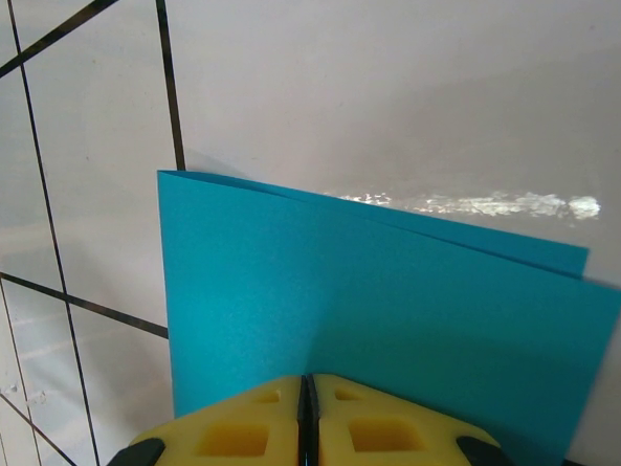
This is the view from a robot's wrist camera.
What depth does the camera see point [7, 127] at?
0.19 meters.
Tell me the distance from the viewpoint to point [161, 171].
0.11 meters.
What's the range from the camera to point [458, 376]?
0.07 meters.
